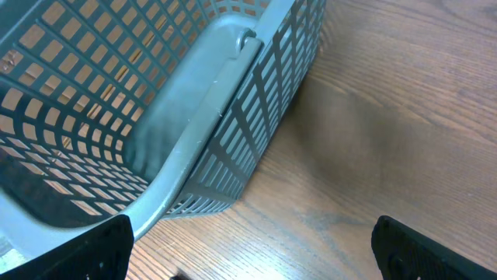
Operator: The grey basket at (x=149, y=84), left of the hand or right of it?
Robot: Left.
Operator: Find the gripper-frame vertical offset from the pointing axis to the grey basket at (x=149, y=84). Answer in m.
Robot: Down by 0.034 m.
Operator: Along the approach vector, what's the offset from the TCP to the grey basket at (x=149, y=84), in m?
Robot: Approx. 0.370 m.
